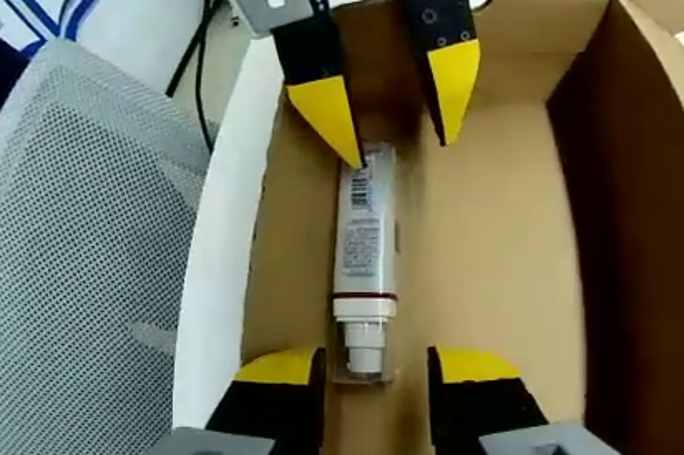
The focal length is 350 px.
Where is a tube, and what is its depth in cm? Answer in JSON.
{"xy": [366, 238], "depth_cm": 15.7}
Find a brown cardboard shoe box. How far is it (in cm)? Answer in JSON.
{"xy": [613, 233], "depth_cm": 14.0}
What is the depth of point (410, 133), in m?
0.21
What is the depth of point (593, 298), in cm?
14.3
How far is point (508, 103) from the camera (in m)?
0.20
